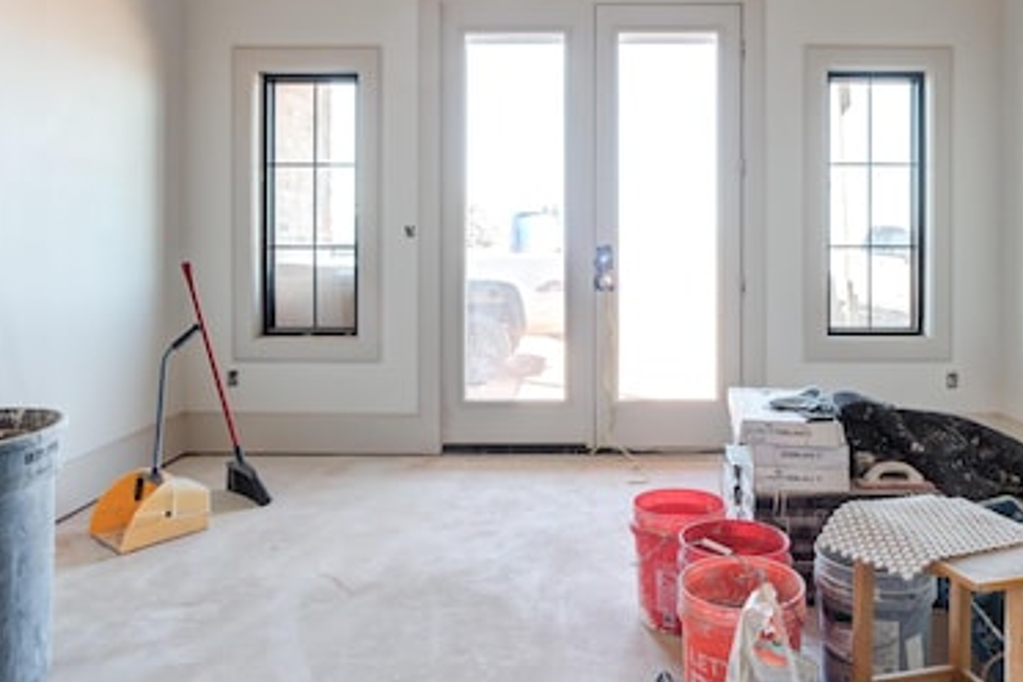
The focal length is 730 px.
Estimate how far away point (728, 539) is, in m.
2.145
